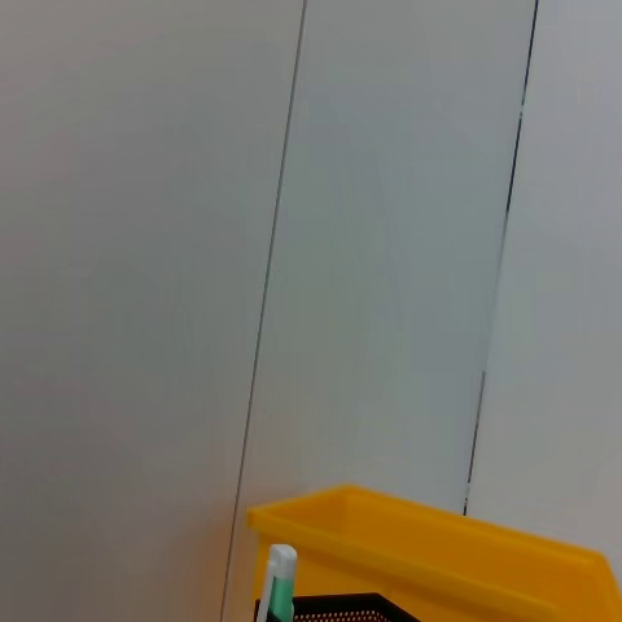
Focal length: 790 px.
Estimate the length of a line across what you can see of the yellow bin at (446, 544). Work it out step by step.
Actual size ≈ 22.6 cm
Opposite edges: (257, 534), (616, 587)
Size in the image = √((616 − 257)² + (587 − 534)²) = 363 px
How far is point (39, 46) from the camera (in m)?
0.384
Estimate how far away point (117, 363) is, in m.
0.448
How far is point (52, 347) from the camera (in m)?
0.412
